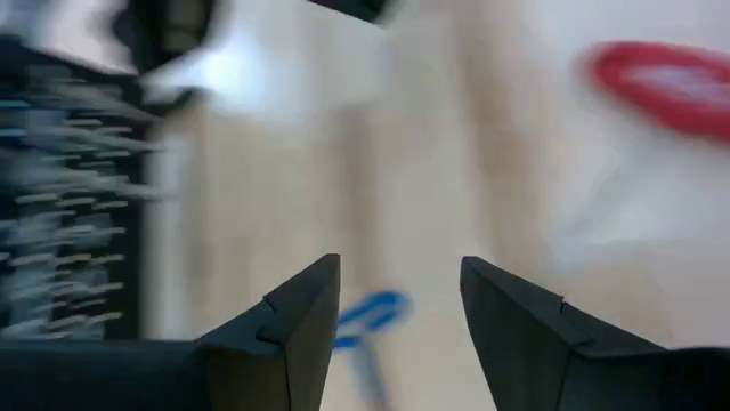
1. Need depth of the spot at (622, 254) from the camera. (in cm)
Around 15.3 centimeters.
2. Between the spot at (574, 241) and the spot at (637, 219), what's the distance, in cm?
Around 2.5 centimeters.
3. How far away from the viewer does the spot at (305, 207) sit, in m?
Around 0.274 meters.
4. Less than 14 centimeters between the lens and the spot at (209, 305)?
Nope.
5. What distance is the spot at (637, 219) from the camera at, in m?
Around 0.151 meters.
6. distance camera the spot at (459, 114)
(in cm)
Around 20.6 centimeters.
